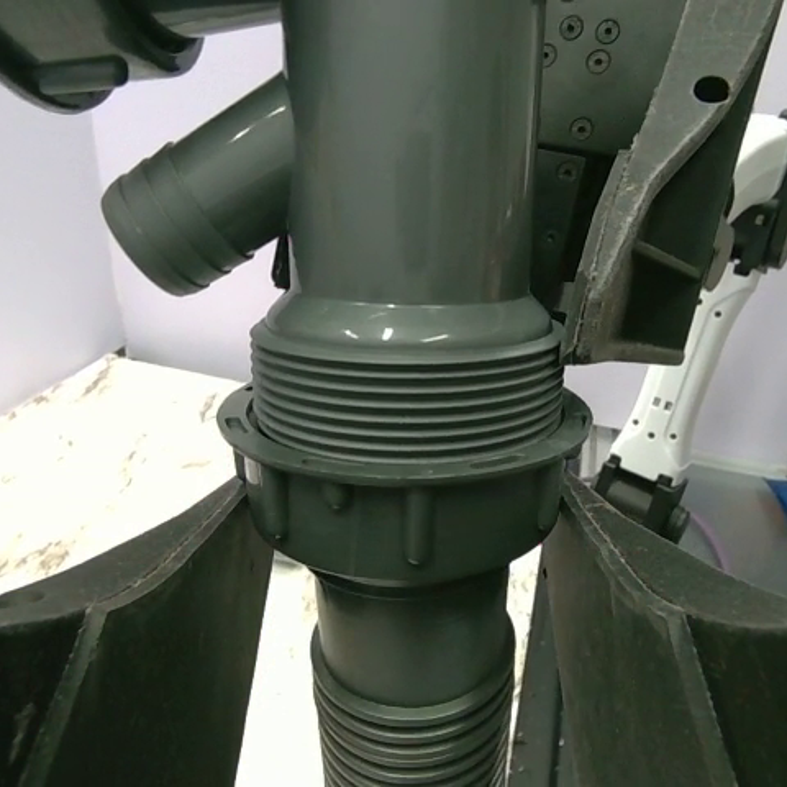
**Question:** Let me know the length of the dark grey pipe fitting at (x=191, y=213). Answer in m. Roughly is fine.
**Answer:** 0.03m

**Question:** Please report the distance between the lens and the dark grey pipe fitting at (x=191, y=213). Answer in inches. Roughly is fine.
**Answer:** 4in

